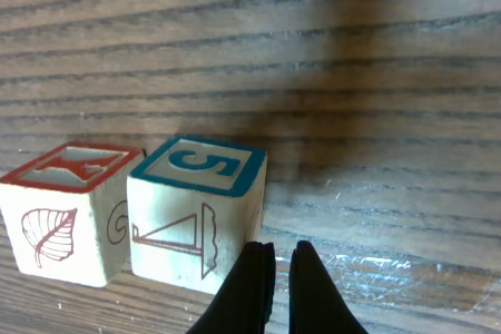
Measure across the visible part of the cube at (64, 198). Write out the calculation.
True size ≈ 4.2 cm
Edge pixels: (52, 277), (73, 141)
Size in the image = sqrt((73 - 52)^2 + (277 - 141)^2) = 138 px
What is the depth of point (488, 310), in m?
0.113
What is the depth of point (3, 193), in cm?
9.6
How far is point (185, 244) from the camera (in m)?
0.090
